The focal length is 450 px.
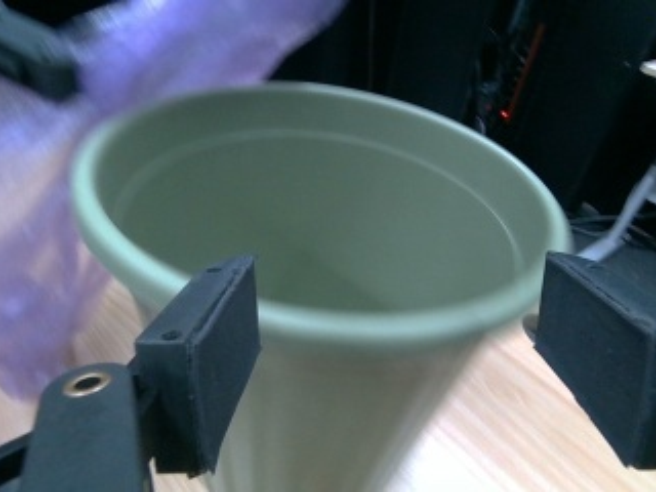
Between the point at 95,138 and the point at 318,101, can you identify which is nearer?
the point at 95,138

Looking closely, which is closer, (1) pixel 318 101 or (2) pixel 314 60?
(1) pixel 318 101

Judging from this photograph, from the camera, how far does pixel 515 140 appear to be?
1982mm

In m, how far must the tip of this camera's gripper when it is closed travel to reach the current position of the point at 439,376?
0.065

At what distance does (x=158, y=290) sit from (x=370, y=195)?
0.209m

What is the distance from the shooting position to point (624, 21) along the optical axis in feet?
4.545

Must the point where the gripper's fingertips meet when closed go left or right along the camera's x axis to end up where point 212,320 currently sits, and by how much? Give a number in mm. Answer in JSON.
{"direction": "left", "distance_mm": 35}

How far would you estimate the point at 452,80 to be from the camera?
1.482 metres

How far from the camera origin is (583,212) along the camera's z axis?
1862 mm

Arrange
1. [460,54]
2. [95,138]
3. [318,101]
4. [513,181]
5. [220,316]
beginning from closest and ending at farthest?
1. [220,316]
2. [95,138]
3. [513,181]
4. [318,101]
5. [460,54]

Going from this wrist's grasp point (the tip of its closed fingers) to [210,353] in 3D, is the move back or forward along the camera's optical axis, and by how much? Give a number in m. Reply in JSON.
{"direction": "back", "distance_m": 0.040}

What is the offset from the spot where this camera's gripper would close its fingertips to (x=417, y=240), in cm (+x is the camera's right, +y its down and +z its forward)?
(4.4, -1.2, 18.6)

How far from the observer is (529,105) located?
187.1cm

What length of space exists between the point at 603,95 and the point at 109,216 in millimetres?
1735

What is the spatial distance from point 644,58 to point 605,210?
678mm

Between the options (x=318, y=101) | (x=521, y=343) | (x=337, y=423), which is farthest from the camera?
(x=521, y=343)

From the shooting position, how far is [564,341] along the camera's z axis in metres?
0.084

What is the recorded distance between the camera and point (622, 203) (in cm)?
174.0

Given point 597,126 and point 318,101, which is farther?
point 597,126

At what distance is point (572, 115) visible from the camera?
162.5 centimetres

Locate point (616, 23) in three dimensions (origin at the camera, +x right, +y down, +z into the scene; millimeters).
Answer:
(961, -742, 1415)

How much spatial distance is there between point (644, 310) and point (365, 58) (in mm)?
1609

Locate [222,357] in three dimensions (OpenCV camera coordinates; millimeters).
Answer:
(-18, 19, 77)

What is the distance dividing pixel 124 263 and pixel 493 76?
6.663 ft

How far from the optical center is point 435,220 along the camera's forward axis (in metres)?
0.287

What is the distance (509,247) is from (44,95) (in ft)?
0.750

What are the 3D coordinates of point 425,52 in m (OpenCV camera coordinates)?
(0.330, -0.653, 1.479)
